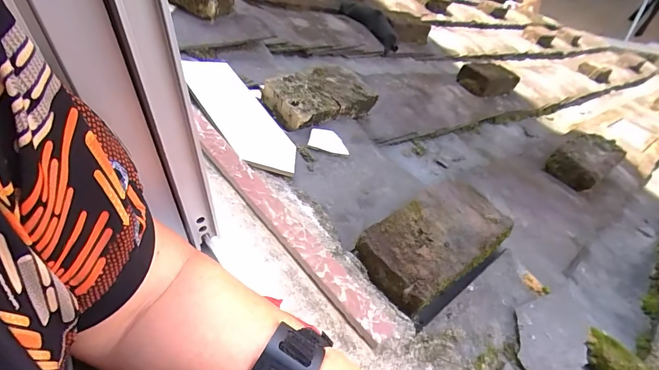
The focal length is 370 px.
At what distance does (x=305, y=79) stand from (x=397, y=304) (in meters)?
0.454

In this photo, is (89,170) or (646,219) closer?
(89,170)

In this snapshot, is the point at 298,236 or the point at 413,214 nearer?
the point at 298,236

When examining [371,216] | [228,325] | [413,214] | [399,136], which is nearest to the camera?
[228,325]

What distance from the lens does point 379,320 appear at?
1.316ft

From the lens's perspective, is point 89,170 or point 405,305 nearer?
point 89,170

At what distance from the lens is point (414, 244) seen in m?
0.471

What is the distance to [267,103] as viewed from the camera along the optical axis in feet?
2.313

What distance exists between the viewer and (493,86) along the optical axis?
1226 millimetres

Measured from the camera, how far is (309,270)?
0.430 metres

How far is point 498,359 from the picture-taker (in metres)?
0.434

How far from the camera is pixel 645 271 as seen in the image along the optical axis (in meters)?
0.820

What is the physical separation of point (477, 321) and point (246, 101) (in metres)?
0.535

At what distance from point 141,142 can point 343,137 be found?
0.469 m

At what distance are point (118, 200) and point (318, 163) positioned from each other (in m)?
0.447

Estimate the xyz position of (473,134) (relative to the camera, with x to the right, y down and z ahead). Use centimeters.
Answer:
(42.4, -14.7, 110.7)

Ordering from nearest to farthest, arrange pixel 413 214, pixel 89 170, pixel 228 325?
pixel 89 170 < pixel 228 325 < pixel 413 214

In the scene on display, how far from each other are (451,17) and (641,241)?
1741 mm

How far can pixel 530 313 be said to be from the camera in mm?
481

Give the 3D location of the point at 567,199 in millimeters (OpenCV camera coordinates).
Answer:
(525, 33, 834)

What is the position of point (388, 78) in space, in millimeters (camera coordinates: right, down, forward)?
(163, -298, 1048)

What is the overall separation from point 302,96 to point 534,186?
21.46 inches

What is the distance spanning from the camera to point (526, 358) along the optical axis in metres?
0.438
